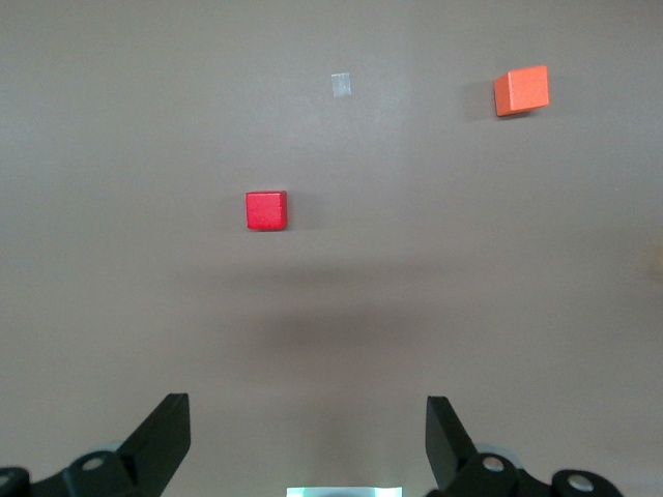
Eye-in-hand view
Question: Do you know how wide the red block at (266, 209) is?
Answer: About 5.5 cm.

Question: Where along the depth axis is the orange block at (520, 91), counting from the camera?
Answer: I'd say 50.8 cm.

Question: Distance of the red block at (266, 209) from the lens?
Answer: That's 53.7 cm.

